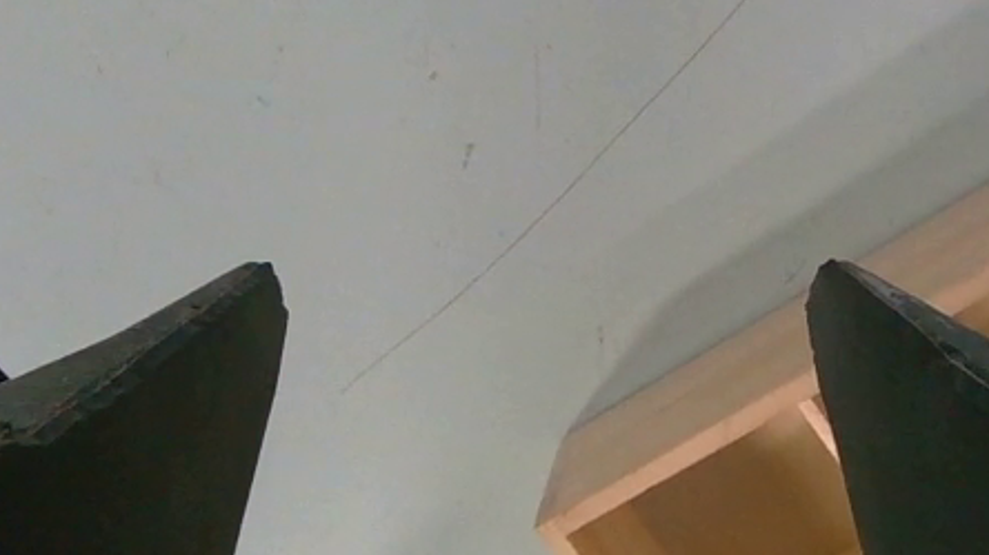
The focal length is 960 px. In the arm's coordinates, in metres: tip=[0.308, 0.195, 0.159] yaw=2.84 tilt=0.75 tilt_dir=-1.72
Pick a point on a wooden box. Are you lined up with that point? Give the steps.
Wooden box: pixel (694, 511)
Spot straight below the gripper: (617, 160)
Offset right in the picture ≈ 0.026 m
Offset up in the picture ≈ -0.113 m
Picture right, in the arm's axes = (cos(yaw), sin(yaw)) = (cos(2.84), sin(2.84)) = (-0.955, 0.297)
Picture up, in the arm's axes = (-sin(yaw), cos(yaw)) = (-0.297, -0.955)
Move = offset right * picture right + offset up * picture up = 0.026 * (-0.955, 0.297) + (-0.113) * (-0.297, -0.955) = (0.009, 0.116) m
Target = tip + move = (0.308, 0.195) + (0.009, 0.116) = (0.317, 0.311) m
Distance to move = sqrt(0.009^2 + 0.116^2) = 0.116 m
Lined up (within 0.02 m)? 0.116 >= 0.02, so no
